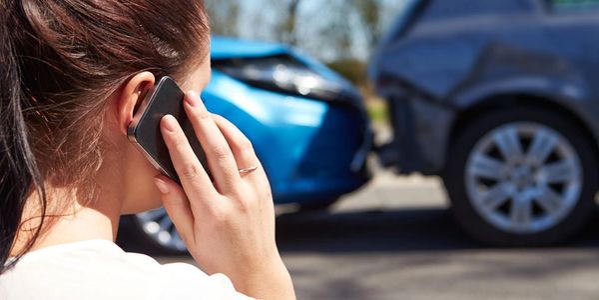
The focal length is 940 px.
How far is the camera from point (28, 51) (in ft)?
3.35

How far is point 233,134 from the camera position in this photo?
120cm

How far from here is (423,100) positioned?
4.88 meters

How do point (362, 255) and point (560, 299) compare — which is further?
point (362, 255)

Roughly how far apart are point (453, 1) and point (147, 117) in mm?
4034

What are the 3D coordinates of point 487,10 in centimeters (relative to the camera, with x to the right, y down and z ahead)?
(97, -72, 484)

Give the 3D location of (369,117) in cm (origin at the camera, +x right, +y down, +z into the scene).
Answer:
(41, -19, 550)

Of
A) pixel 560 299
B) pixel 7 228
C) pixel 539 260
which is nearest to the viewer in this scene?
pixel 7 228

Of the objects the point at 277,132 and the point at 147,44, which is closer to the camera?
the point at 147,44

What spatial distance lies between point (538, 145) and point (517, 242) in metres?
0.50

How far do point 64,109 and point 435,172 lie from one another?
13.0ft

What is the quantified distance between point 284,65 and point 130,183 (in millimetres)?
3890

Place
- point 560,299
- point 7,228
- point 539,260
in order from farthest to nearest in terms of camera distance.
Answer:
point 539,260 → point 560,299 → point 7,228

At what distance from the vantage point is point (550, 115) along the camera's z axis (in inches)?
187

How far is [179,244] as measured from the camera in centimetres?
482

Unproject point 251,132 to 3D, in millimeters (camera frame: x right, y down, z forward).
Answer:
(-239, -86, 4629)

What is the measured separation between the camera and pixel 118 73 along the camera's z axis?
107 cm

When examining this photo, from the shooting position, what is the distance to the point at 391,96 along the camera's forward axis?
196 inches

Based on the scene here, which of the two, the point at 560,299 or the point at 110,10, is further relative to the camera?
the point at 560,299

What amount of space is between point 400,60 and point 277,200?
979 millimetres

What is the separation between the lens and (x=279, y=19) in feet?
72.1

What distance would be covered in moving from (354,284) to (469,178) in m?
0.97

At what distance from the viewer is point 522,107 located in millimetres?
4777
